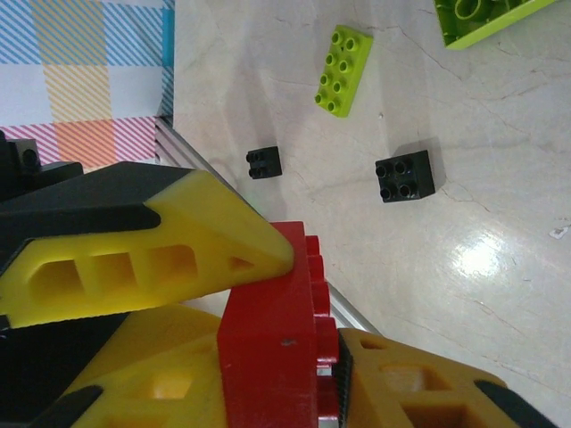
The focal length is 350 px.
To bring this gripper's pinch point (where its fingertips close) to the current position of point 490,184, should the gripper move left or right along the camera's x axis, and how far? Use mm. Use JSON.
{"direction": "right", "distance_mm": 128}

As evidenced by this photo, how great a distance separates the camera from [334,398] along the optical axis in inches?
3.10

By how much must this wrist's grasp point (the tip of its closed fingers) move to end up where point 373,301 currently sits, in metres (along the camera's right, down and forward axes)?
(0.082, 0.044, 0.226)

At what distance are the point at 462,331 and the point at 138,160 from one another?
610 millimetres

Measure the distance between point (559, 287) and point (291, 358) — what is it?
206mm

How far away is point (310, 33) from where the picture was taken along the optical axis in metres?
0.302

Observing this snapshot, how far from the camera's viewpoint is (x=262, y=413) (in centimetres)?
7.2

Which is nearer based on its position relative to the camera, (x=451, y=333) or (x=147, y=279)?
(x=147, y=279)

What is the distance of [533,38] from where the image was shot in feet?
0.599

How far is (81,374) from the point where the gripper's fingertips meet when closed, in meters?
0.058

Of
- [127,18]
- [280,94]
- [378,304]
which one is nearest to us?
[378,304]

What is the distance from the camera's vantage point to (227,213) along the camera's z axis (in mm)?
89

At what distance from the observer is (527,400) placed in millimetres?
229

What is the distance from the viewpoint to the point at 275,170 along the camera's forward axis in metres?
0.377

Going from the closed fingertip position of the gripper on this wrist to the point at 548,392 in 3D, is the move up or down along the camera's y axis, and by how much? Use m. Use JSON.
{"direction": "down", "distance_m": 0.076}

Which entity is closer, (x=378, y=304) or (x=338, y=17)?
(x=338, y=17)

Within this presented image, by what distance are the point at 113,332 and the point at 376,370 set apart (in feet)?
0.285

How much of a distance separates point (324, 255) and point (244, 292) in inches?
11.08

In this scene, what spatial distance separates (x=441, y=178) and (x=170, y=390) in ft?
0.733

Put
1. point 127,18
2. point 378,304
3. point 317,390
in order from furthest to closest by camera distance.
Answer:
point 127,18, point 378,304, point 317,390

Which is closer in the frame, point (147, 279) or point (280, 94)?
point (147, 279)

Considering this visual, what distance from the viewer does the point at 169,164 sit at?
63.6 cm

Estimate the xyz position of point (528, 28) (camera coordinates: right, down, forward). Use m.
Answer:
(0.130, -0.099, 0.183)

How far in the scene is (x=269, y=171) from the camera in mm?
375

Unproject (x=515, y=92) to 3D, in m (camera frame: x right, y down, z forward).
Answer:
(0.131, -0.069, 0.194)

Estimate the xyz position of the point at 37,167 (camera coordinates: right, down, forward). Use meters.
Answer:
(-0.082, -0.016, 0.117)

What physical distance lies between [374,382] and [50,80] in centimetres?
61.1
